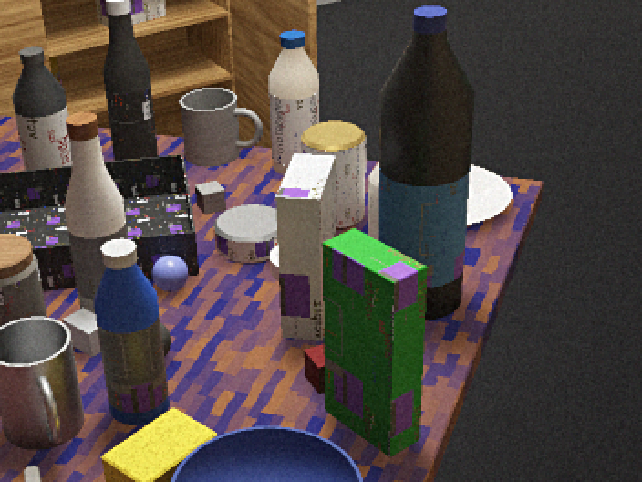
the bottle seen at 427,159 z-depth (cm): 105.3
the mug seen at 35,384 z-depth (cm): 93.6
the sponge seen at 152,461 z-depth (cm): 90.2
the spot at pixel 274,145 z-depth (cm): 142.8
the spot at pixel 290,86 z-depth (cm): 137.2
the spot at pixel 62,391 z-depth (cm): 95.7
